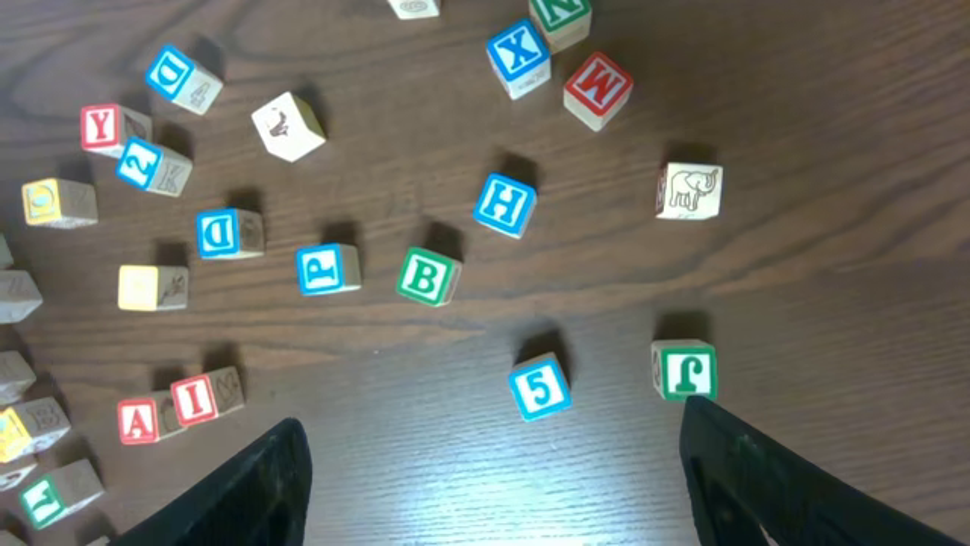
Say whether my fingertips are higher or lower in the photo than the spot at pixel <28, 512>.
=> Higher.
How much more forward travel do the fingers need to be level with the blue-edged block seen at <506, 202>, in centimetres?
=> 21.6 centimetres.
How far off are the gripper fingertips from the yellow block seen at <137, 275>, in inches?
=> 13.3 inches.
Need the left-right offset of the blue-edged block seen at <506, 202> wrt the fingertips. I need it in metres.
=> Right: 0.015 metres.
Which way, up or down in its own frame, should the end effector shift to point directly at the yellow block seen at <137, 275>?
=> Down.
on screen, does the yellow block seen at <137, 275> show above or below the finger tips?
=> Above.
